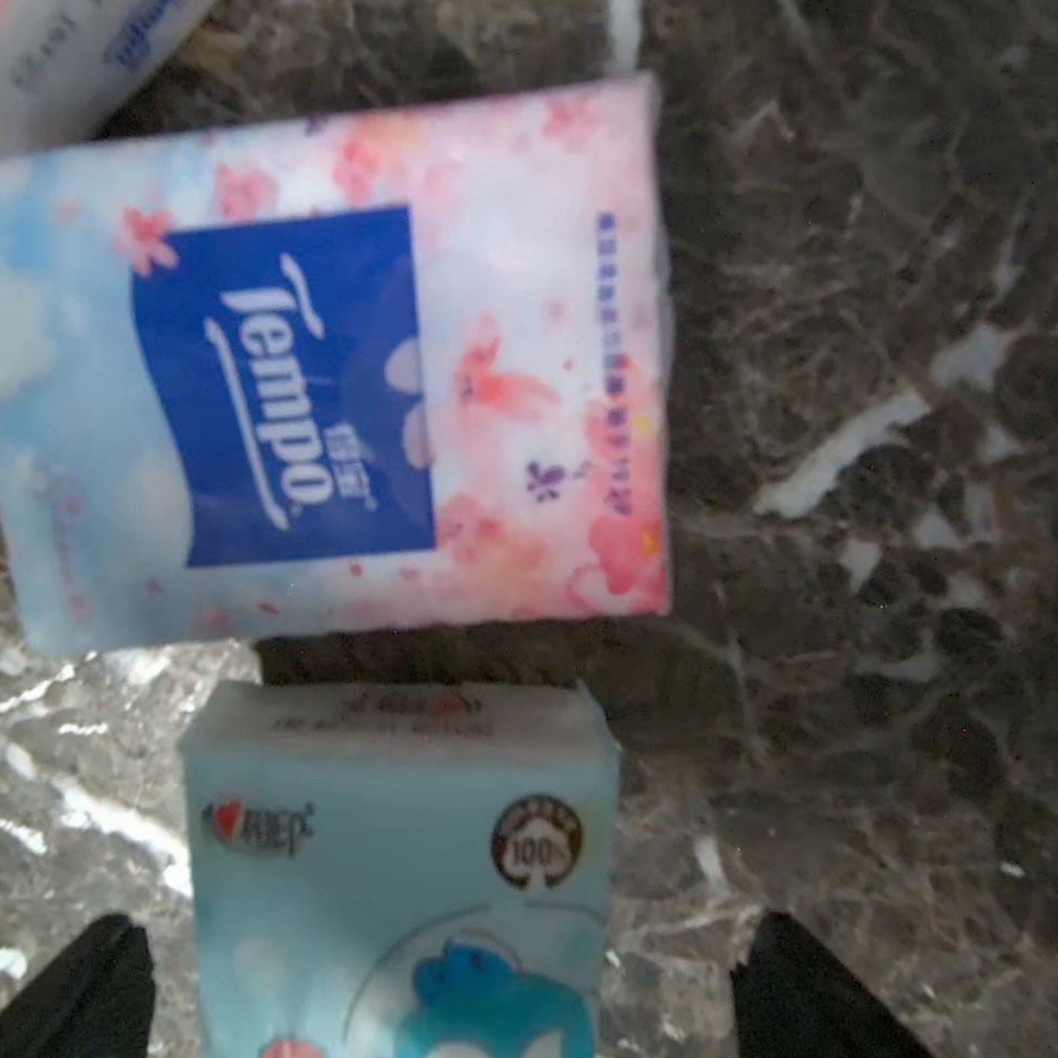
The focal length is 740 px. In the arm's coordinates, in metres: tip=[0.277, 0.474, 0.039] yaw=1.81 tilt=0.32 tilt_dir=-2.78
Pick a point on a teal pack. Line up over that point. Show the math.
Teal pack: at (392, 815)
Where the gripper would land: (437, 943)
Offset right in the image ~ -0.005 m
Offset up in the image ~ 0.021 m
Image right, in the arm's axes = (cos(yaw), sin(yaw)) = (cos(1.81), sin(1.81)) = (-0.237, 0.972)
Image up, in the arm's axes = (-sin(yaw), cos(yaw)) = (-0.972, -0.237)
Move = offset right * image right + offset up * image up = -0.005 * (-0.237, 0.972) + 0.021 * (-0.972, -0.237) = (-0.019, -0.010) m
New position = tip + move = (0.277, 0.474) + (-0.019, -0.010) = (0.258, 0.464) m
Length of the move = sqrt((-0.019)**2 + (-0.010)**2) = 0.021 m
Lined up before moving (within 0.02 m)? 0.021 >= 0.02, so no
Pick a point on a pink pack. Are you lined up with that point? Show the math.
Pink pack: at (313, 357)
Where the gripper would land: (437, 943)
Offset right in the image ~ -0.013 m
Offset up in the image ~ 0.068 m
Image right, in the arm's axes = (cos(yaw), sin(yaw)) = (cos(1.81), sin(1.81)) = (-0.237, 0.972)
Image up, in the arm's axes = (-sin(yaw), cos(yaw)) = (-0.972, -0.237)
Move = offset right * image right + offset up * image up = -0.013 * (-0.237, 0.972) + 0.068 * (-0.972, -0.237) = (-0.063, -0.029) m
New position = tip + move = (0.277, 0.474) + (-0.063, -0.029) = (0.214, 0.445) m
Length of the move = sqrt((-0.063)**2 + (-0.029)**2) = 0.069 m
Lined up (within 0.02 m)? 0.069 >= 0.02, so no
